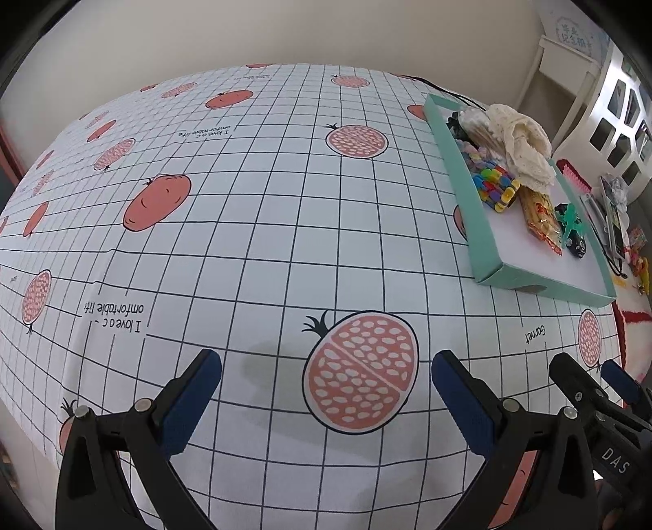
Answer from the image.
Let me know the depth of the tablecloth at (245, 204). Round it. 17 centimeters
Let me know the depth of the shallow teal tray at (489, 228). Round it. 14 centimeters
Let me know the depth of the point at (283, 439). Round it. 11 centimeters
Let me know the depth of the point at (529, 366). Round it. 13 centimeters
Let me know the depth of the point at (324, 471). Round it. 10 centimeters
Let me know the depth of the point at (357, 341). Round it. 14 centimeters
